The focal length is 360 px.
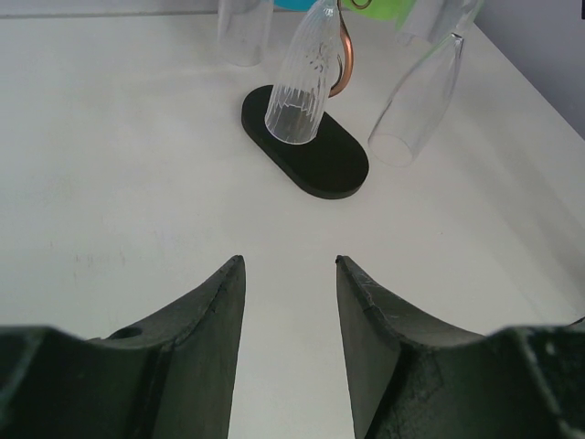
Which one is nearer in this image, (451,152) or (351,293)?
(351,293)

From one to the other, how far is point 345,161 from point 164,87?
0.960ft

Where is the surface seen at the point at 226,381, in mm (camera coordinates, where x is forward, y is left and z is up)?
(105, 21, -48)

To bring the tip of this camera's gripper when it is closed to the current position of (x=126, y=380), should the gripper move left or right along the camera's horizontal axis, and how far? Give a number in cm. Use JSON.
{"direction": "left", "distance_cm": 2.2}

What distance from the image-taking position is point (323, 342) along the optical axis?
1.279 ft

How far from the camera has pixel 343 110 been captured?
588 mm

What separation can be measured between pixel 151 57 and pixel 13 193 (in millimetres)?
291

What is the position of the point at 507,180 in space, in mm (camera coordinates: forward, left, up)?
(589, -355, 66)

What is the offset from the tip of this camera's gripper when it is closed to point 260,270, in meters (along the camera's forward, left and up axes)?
(0.267, 0.038, -0.040)

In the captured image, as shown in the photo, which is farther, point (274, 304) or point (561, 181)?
point (561, 181)

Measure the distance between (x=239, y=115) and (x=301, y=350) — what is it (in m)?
0.344

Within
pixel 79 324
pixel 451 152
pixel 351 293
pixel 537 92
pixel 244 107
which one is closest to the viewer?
pixel 351 293

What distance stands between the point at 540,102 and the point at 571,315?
471mm

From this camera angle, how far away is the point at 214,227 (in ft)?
1.416

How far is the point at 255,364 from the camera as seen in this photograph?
364mm

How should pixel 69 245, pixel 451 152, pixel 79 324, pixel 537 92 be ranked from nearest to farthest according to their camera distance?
pixel 79 324, pixel 69 245, pixel 451 152, pixel 537 92

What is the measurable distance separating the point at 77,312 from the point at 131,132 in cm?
24.4

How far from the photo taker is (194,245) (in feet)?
1.360

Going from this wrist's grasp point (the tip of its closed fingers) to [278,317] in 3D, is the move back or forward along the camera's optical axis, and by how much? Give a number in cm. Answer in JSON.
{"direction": "forward", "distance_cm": 24.4}

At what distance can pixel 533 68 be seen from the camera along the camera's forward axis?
80.3 cm

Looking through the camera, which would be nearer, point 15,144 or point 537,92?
point 15,144

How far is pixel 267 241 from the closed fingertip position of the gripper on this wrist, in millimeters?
289

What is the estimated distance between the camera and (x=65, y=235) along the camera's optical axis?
388 mm

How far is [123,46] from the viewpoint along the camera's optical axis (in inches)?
21.89

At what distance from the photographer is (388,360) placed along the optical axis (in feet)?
0.223

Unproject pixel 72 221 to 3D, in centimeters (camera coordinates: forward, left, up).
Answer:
(39.7, 25.1, -0.2)

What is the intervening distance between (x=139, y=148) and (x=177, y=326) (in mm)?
442
